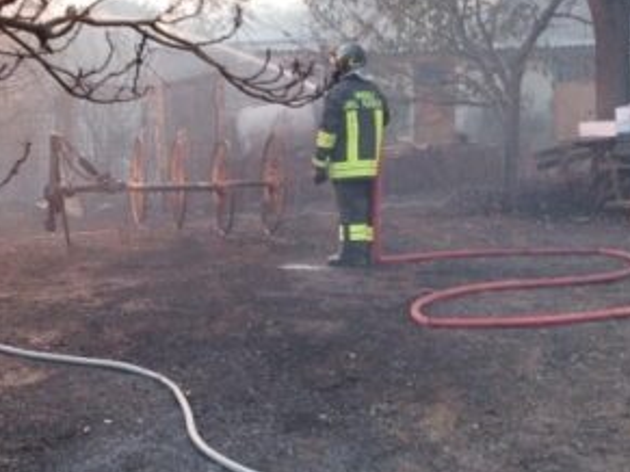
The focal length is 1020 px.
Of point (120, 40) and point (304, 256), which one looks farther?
point (120, 40)

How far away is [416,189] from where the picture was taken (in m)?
15.9

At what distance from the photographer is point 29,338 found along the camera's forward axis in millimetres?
6555

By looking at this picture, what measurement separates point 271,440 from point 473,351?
186cm

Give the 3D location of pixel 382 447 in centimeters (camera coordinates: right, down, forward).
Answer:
(30, 96, 473)

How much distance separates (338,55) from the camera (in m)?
9.32

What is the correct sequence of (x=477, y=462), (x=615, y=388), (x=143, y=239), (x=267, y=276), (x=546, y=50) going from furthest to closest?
(x=546, y=50) > (x=143, y=239) > (x=267, y=276) > (x=615, y=388) > (x=477, y=462)

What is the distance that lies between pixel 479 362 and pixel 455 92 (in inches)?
468

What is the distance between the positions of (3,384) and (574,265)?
5291 millimetres

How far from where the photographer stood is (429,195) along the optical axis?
15.4 m

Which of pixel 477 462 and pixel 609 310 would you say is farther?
pixel 609 310

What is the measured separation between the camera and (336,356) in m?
6.10

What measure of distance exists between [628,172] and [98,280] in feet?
19.6

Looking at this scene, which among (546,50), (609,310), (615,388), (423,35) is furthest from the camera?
(546,50)

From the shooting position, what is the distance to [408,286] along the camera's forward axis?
8.21 meters

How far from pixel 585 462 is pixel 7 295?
5149mm

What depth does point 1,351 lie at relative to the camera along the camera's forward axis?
6215 mm

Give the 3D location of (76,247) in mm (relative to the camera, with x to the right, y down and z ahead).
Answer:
(-2601, 123, 10965)

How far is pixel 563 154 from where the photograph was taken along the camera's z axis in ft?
39.7

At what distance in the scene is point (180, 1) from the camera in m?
3.47

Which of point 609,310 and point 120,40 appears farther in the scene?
point 120,40

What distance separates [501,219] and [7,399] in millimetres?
7840

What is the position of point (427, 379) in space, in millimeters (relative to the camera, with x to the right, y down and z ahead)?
(594, 783, 5684)
